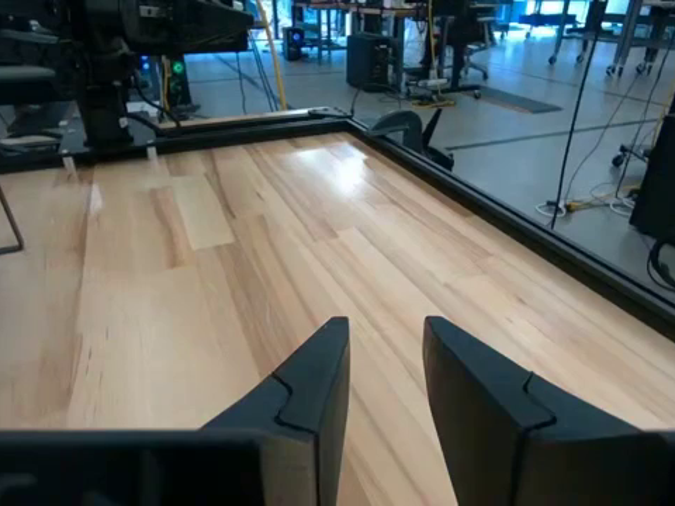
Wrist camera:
<question>Estimate how far from the lens the surface at 574,437 is.
a. 0.019 meters
b. 0.027 meters
c. 0.038 meters
d. 0.055 meters</question>
<answer>d. 0.055 meters</answer>
<question>Camera-to-surface at 453,131 range?
a. 1.901 meters
b. 3.639 meters
c. 0.993 meters
d. 6.968 meters</question>
<answer>b. 3.639 meters</answer>
<question>The surface at 480,291 — depth?
a. 0.207 meters
b. 0.376 meters
c. 0.683 meters</question>
<answer>b. 0.376 meters</answer>
<question>Which is the far one, the surface at 99,106 or the surface at 539,148?
a. the surface at 99,106
b. the surface at 539,148</question>
<answer>b. the surface at 539,148</answer>
<question>Range to the surface at 443,388?
a. 0.388 meters
b. 0.089 meters
c. 0.186 meters
d. 0.043 meters</question>
<answer>b. 0.089 meters</answer>
<question>Measure the surface at 539,148 to the surface at 453,131, straight line.
a. 1.355 meters
b. 0.670 meters
c. 0.332 meters</question>
<answer>b. 0.670 meters</answer>
<question>How far off is the surface at 56,391 from whoever took this picture?
a. 0.186 meters
b. 0.284 meters</question>
<answer>b. 0.284 meters</answer>
